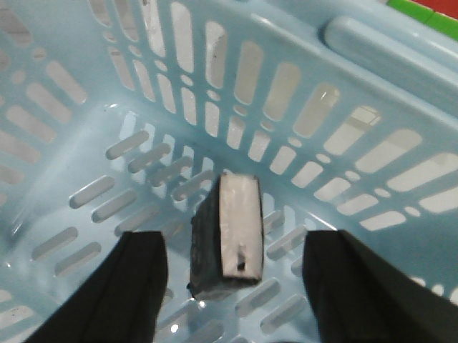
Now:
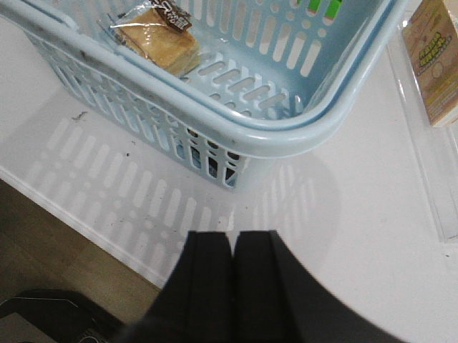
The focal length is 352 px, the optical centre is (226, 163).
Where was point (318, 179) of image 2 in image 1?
out of view
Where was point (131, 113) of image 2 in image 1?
out of view
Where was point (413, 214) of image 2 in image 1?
out of view
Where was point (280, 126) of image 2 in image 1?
out of view
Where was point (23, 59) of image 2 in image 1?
out of view
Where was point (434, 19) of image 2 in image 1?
out of view
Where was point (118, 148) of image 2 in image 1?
out of view
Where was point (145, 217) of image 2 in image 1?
out of view
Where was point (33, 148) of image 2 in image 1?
out of view
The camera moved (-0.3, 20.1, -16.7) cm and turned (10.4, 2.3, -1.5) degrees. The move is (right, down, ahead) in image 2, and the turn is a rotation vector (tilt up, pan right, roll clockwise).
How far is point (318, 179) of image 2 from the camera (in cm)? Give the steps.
Same point in image 1: out of view, so can't triangulate
Estimated depth ≈ 39.7 cm
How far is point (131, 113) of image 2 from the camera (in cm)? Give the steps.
Same point in image 1: out of view, so can't triangulate
Estimated depth ≈ 34.4 cm
